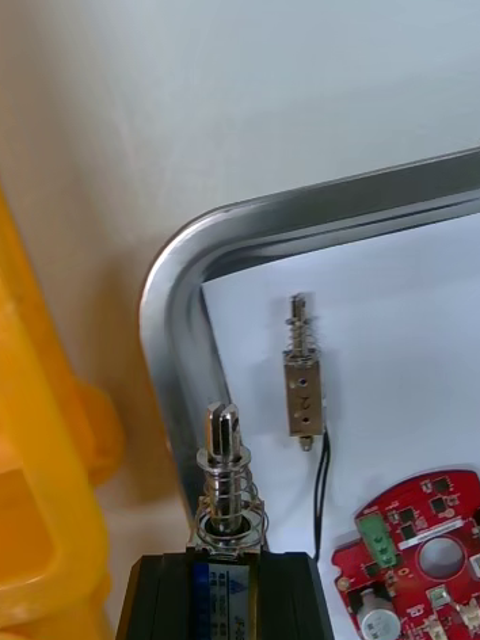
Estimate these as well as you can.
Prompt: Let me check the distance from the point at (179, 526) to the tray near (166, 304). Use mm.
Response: 109 millimeters

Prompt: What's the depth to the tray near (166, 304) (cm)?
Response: 17.4 centimeters

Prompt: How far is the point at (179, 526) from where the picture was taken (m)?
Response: 0.229 meters

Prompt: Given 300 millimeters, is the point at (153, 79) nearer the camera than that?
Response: yes

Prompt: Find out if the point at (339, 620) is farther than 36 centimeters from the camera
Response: no

